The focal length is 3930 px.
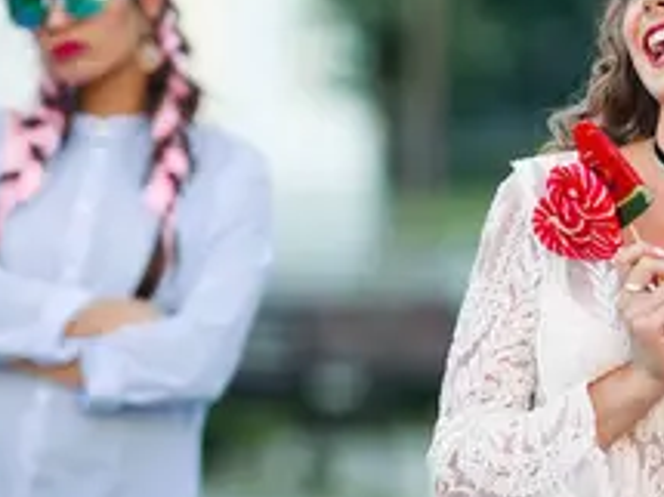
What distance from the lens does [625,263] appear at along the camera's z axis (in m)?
4.72

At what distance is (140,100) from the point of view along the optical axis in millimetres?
6791

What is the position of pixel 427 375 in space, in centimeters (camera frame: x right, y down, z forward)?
(51, 67, 2096)

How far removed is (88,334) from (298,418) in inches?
590

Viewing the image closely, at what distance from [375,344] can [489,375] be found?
16.1m

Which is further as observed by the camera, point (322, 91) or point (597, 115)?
point (322, 91)

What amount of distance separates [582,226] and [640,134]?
0.40 metres

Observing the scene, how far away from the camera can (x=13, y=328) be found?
21.4 ft

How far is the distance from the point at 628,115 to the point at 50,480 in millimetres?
1755

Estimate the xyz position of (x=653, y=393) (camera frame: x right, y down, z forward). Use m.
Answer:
(0.38, 0.17, 4.72)

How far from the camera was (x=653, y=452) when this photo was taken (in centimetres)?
483

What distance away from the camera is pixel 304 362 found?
68.0 ft

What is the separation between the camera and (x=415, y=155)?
60.8 metres

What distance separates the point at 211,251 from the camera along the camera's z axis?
6709 millimetres

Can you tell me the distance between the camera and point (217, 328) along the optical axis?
21.6 feet

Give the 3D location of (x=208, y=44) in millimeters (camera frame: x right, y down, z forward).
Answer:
(-1323, -2184, 42161)

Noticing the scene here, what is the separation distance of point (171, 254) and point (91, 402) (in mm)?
346

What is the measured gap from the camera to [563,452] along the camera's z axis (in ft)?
15.6

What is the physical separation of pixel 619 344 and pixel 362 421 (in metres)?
16.4
